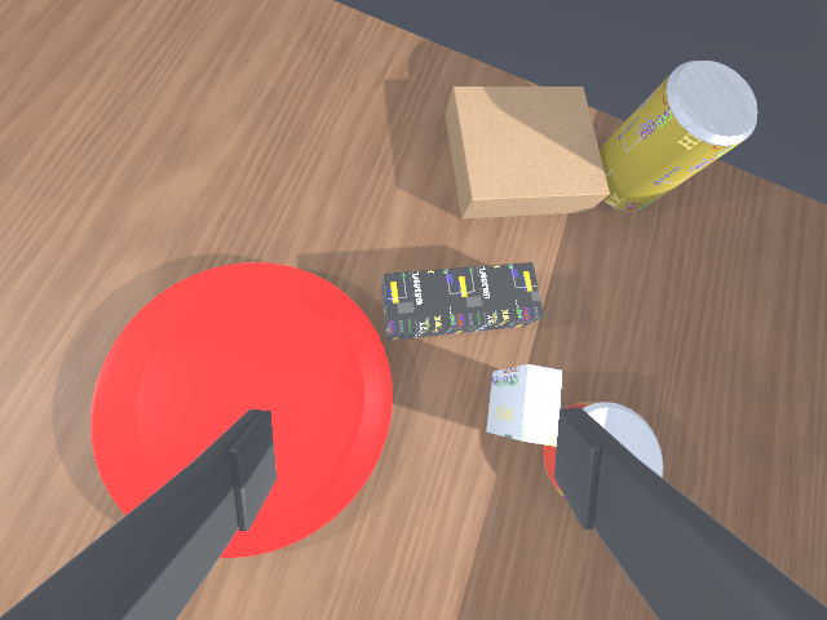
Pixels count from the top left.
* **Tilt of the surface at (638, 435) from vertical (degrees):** 90
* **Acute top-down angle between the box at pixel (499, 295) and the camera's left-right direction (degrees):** 7
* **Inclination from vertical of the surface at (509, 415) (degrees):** 0
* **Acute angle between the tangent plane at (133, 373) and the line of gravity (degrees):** 57
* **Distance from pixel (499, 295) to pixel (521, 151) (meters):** 0.136
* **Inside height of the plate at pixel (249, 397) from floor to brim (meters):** 0.014
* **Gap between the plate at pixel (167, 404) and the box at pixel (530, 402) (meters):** 0.080
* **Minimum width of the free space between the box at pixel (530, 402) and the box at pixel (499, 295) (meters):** 0.036
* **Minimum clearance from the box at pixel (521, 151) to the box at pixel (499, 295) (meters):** 0.059
